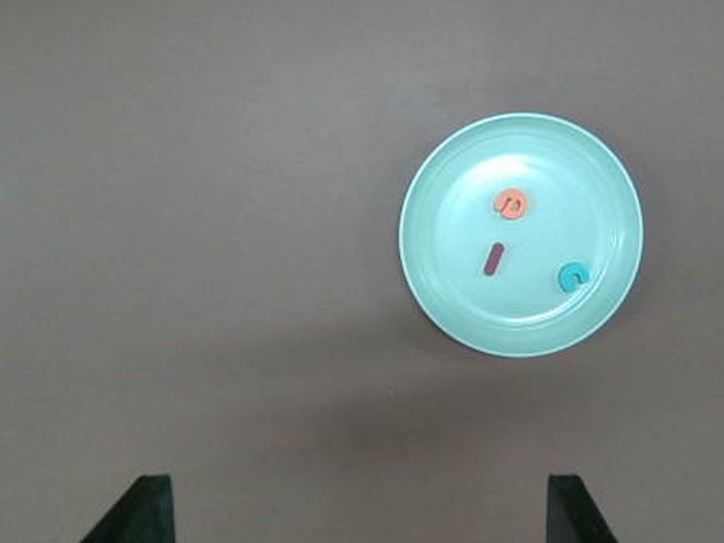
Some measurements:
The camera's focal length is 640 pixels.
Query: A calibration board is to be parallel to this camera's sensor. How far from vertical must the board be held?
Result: 82°
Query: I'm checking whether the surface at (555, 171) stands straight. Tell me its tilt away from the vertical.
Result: 82°
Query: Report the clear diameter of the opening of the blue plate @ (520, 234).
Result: 186mm
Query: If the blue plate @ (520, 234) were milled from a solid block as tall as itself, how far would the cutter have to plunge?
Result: 19mm
